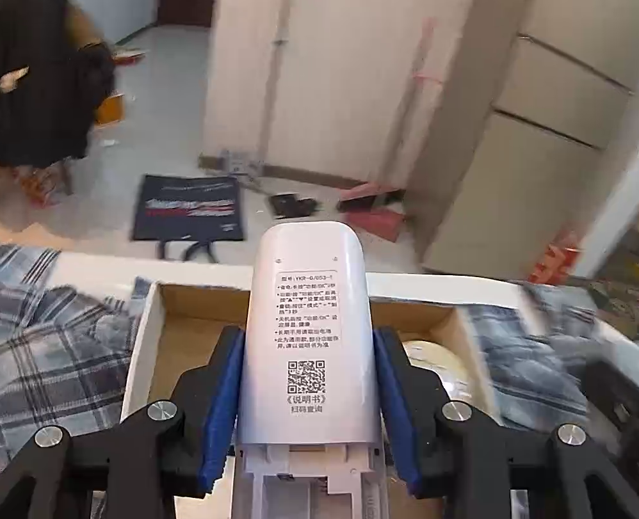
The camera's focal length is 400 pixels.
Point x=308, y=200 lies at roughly 1.655 m from the camera.
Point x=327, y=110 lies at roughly 1.529 m from the camera.
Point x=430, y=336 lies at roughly 0.328 m from the camera.
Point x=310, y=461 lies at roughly 0.089 m from the camera.
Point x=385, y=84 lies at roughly 1.446 m from the camera.
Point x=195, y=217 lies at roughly 1.460 m from the camera.
